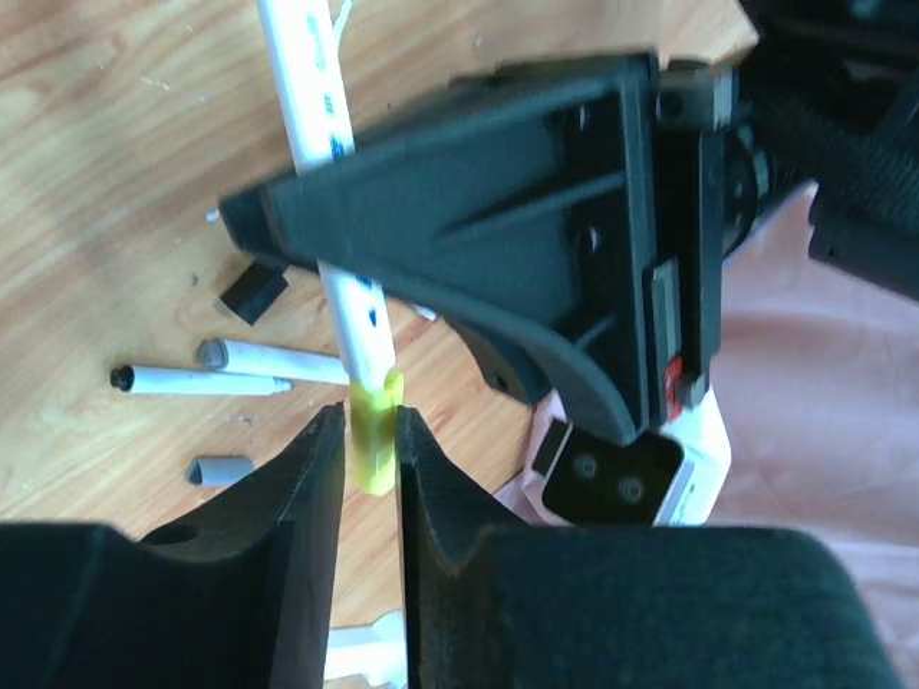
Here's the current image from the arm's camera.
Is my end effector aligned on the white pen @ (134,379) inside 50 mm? No
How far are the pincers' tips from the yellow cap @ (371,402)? Roughly 9 mm
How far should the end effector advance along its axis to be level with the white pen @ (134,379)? Roughly 51 mm
